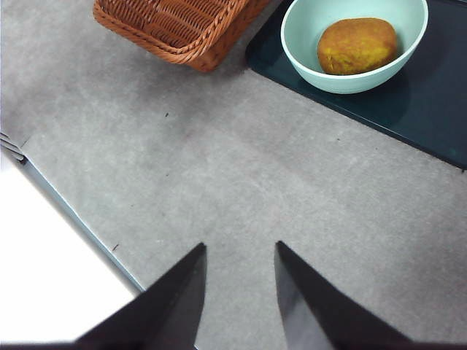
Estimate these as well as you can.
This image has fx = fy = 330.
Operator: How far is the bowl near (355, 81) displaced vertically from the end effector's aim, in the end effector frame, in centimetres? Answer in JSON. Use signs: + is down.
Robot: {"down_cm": -4.5}
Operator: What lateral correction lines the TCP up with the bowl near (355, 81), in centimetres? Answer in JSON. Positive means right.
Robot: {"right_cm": 9.5}
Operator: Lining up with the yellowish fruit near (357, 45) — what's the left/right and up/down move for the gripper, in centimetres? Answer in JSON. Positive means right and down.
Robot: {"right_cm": 10.1, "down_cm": -7.2}
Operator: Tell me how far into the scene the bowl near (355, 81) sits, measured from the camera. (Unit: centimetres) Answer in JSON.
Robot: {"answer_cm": 27.1}
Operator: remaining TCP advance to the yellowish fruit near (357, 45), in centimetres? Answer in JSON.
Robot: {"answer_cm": 20.1}
